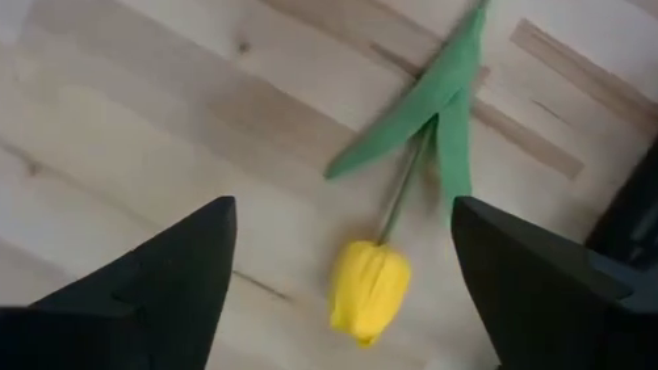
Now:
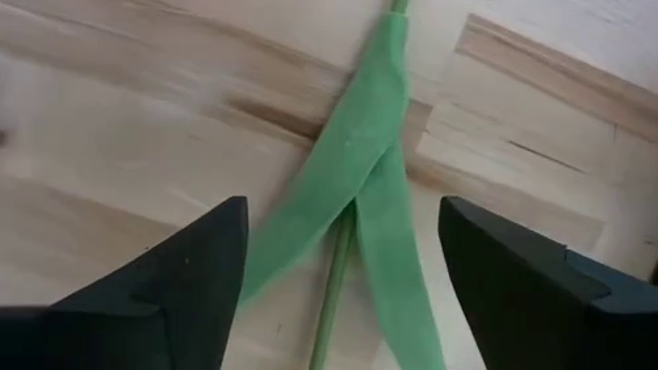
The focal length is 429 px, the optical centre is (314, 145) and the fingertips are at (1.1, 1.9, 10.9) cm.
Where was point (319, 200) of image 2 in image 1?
[415, 111]
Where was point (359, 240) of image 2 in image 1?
[435, 142]
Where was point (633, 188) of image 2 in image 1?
[606, 145]
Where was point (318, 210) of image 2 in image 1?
[414, 117]
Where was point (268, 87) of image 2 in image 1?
[396, 41]
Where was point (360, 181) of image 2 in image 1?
[443, 103]
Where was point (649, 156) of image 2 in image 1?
[618, 125]
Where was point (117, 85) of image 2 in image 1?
[311, 26]
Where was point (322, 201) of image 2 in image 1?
[417, 112]
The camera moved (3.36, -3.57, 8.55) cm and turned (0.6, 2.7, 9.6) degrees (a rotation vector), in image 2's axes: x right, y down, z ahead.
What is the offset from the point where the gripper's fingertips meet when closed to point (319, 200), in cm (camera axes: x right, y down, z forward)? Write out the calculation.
Match in image 1: (415, 111)
Lens distortion: small
With the camera's turn undone = (415, 111) rotated by (-0.6, -2.7, -9.6) degrees = (387, 101)
Shift in y = 101 - 200 = -99 px
Pixels from centre = 101 - 145 = -44 px
Depth = (focal length × move down - pixels from centre × move ahead) / shift = (429 × (-3.57) - (-44) × 8.55) / (-99) = (-1531.53 - (-376.2)) / (-99) = -1155.33 / (-99) = 11.7 cm
Right of the camera = (x - centre x) × depth / focal length = (319 - 314) × 11.7 / 429 = 0.1 cm
Down from the camera = (y - centre y) × depth / focal length = (200 - 145) × 11.7 / 429 = 1.5 cm
From the fingertips = (right, down, depth) - fingertips = (0.1, 1.5, 11.7) - (1.1, 1.9, 10.9) = (-1.0, -0.4, 0.8) cm
Would the fingertips close on that exact spot? maybe
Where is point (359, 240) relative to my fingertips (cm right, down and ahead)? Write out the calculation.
Match in image 1: (435, 142)
Lens distortion: small
With the camera's turn undone = (435, 142) rotated by (-0.6, -2.7, -9.6) degrees = (412, 128)
Shift in y = 128 - 240 = -112 px
Pixels from centre = 128 - 145 = -17 px
Depth = (focal length × move down - pixels from centre × move ahead) / shift = (429 × (-3.57) - (-17) × 8.55) / (-112) = (-1531.53 - (-145.35)) / (-112) = -1386.18 / (-112) = 12.4 cm
Right of the camera = (x - centre x) × depth / focal length = (359 - 314) × 12.4 / 429 = 1.3 cm
Down from the camera = (y - centre y) × depth / focal length = (240 - 145) × 12.4 / 429 = 2.7 cm
From the fingertips = (right, down, depth) - fingertips = (1.3, 2.7, 12.4) - (1.1, 1.9, 10.9) = (0.2, 0.8, 1.5) cm
Would the fingertips close on that exact spot? maybe
